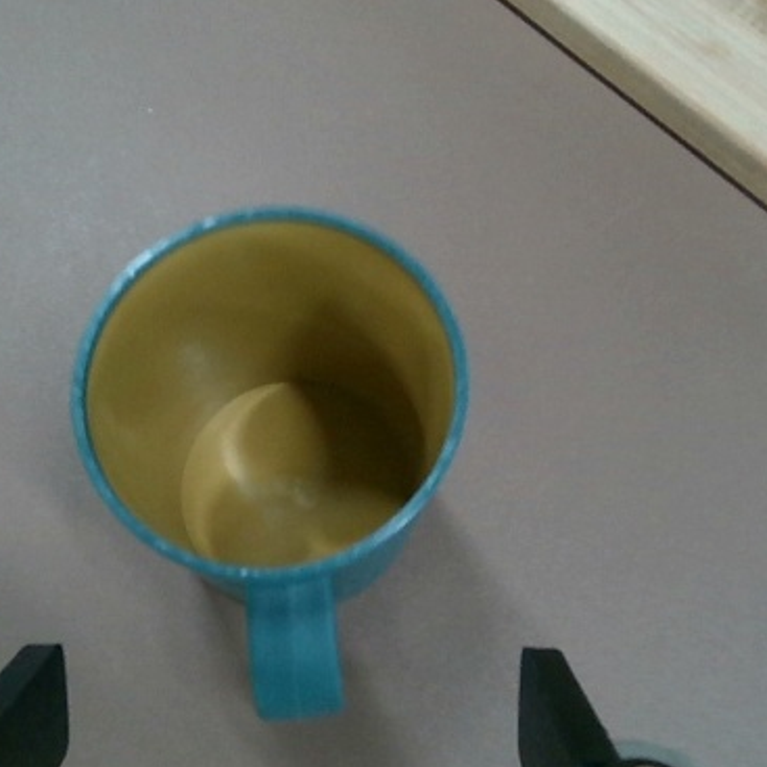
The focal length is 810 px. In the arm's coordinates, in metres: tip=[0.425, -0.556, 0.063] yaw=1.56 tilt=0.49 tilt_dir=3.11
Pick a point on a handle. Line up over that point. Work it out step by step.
Handle: pixel (291, 613)
Where the gripper would land: (292, 697)
Offset right in the image ≈ 0.001 m
Offset up in the image ≈ 0.015 m
Image right, in the arm's axes = (cos(yaw), sin(yaw)) = (cos(1.56), sin(1.56)) = (0.011, 1.000)
Image up, in the arm's axes = (-sin(yaw), cos(yaw)) = (-1.000, 0.011)
Move = offset right × image right + offset up × image up = 0.001 × (0.011, 1.000) + 0.015 × (-1.000, 0.011) = (-0.015, 0.001) m
Target = tip + move = (0.425, -0.556) + (-0.015, 0.001) = (0.410, -0.555) m
Distance to move = √((-0.015)² + 0.001²) = 0.015 m
Lined up before the move (within 0.02 m)? 0.015 < 0.02, so yes
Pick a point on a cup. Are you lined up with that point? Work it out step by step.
Cup: pixel (268, 383)
Where the gripper would land: (292, 697)
Offset right in the image ≈ -0.012 m
Offset up in the image ≈ 0.100 m
Image right, in the arm's axes = (cos(yaw), sin(yaw)) = (cos(1.56), sin(1.56)) = (0.011, 1.000)
Image up, in the arm's axes = (-sin(yaw), cos(yaw)) = (-1.000, 0.011)
Move = offset right × image right + offset up × image up = -0.012 × (0.011, 1.000) + 0.100 × (-1.000, 0.011) = (-0.100, -0.011) m
Target = tip + move = (0.425, -0.556) + (-0.100, -0.011) = (0.325, -0.567) m
Distance to move = √((-0.100)² + (-0.011)²) = 0.101 m
Lined up (within 0.02 m)? 0.101 ≥ 0.02, so no
